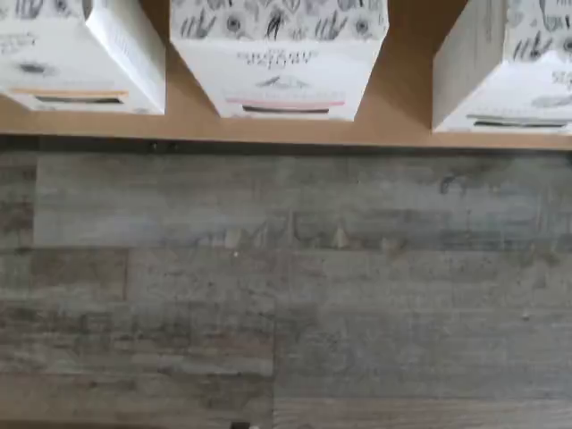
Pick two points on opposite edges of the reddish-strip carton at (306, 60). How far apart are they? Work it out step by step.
True span: about 11.9 cm
Edge pixels: (183, 60), (375, 60)
Span in pixels = 375 - 183 = 192 px
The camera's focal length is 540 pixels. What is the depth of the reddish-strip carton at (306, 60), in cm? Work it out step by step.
Distance = focal length * true span / span in pixels = 540 * 11.9 / 192 = 33.5 cm
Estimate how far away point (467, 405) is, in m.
0.53
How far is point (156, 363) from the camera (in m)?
0.54
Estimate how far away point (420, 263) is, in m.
0.54
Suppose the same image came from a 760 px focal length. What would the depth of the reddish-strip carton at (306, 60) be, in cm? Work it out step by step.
Distance = focal length * true span / span in pixels = 760 * 11.9 / 192 = 47.1 cm
